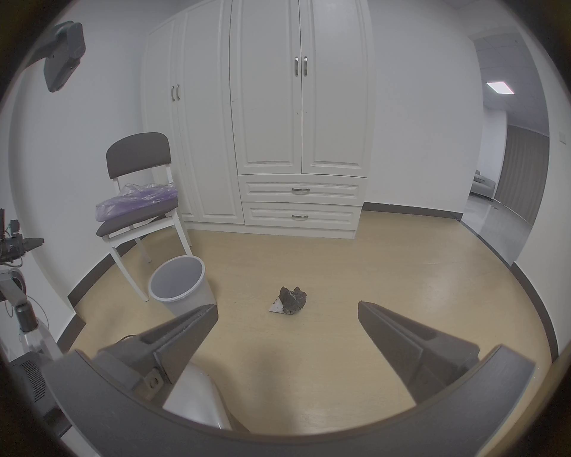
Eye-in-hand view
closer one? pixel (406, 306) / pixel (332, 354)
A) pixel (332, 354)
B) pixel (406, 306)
A) pixel (332, 354)

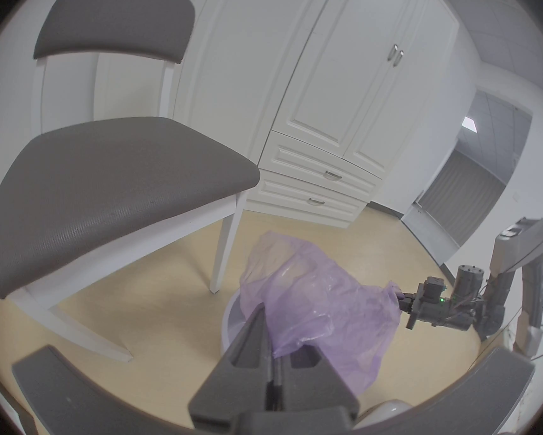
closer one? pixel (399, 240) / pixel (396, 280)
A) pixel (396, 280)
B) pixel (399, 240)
A) pixel (396, 280)

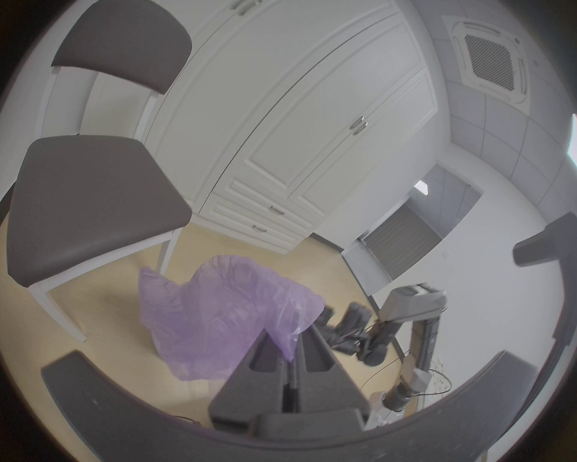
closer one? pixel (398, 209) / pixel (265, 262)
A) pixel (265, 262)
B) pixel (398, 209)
A) pixel (265, 262)

